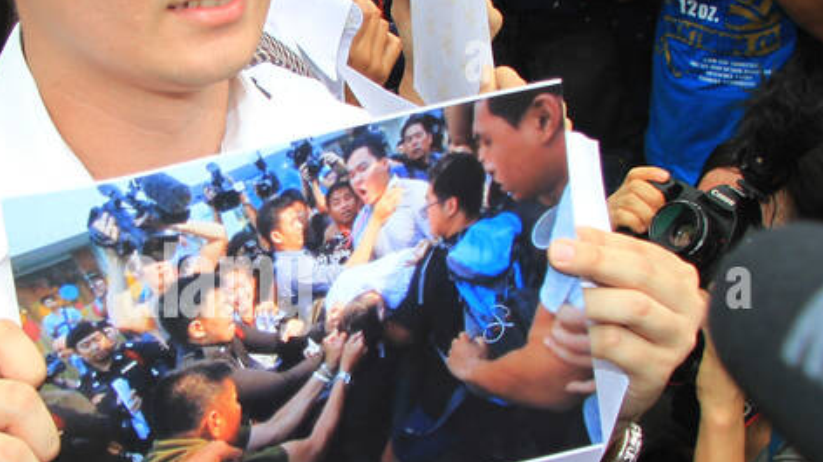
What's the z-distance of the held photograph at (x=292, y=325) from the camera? 92.1 cm.
